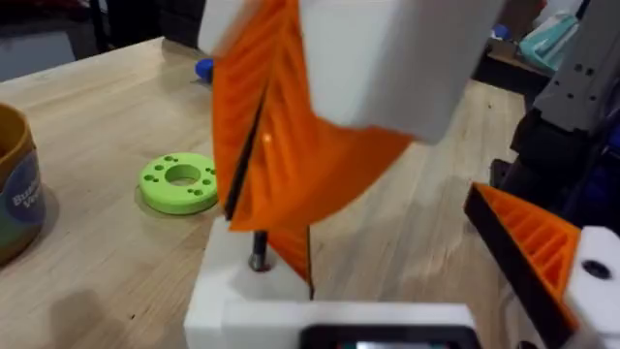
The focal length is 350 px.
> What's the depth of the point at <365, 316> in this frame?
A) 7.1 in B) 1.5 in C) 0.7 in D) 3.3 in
D
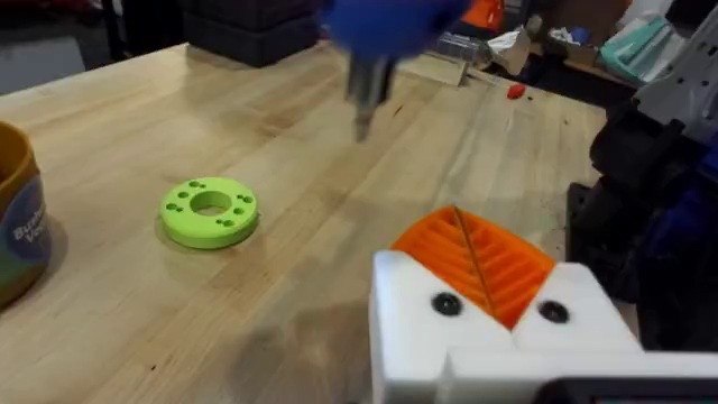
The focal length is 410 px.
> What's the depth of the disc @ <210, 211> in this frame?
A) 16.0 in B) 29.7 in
A
